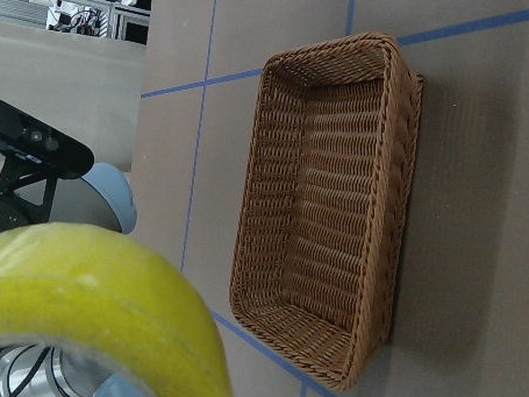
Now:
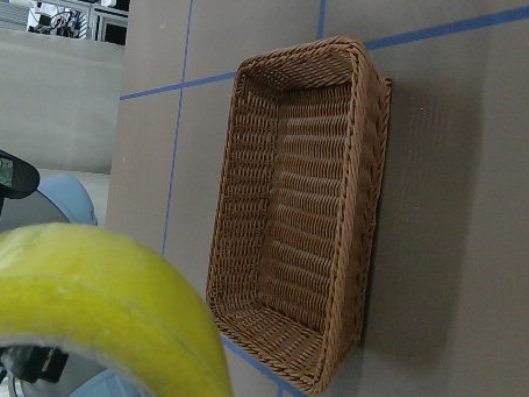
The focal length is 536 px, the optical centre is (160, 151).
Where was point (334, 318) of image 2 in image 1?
[363, 315]
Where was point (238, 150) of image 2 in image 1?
[264, 147]
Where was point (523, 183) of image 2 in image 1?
out of view
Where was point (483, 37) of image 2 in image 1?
[519, 33]
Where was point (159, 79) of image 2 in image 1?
[182, 77]
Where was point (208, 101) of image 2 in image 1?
[232, 99]
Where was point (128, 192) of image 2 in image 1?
[149, 189]
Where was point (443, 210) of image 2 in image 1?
[476, 207]
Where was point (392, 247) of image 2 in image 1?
[422, 244]
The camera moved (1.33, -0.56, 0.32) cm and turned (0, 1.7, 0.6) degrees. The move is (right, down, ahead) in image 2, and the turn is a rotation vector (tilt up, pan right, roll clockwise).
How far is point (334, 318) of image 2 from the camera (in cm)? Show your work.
Match in image 1: (363, 315)
Lens distortion: small
Corrected for the turn = (363, 315) rotated by (0, -1.7, -0.6) degrees = (347, 311)
Disparity in x = 347 - 334 = 13 px
Pixels from centre = 347 - 160 = 187 px
Depth = (focal length * move right - pixels from centre * move ahead) / disparity = (536 * 1.33 - 187 * 0.32) / 13 = (712.88 - 59.84) / 13 = 653.04 / 13 = 50.2 cm
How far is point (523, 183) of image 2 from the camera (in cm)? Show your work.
Match in image 1: out of view, so can't triangulate
Depth: about 41.4 cm
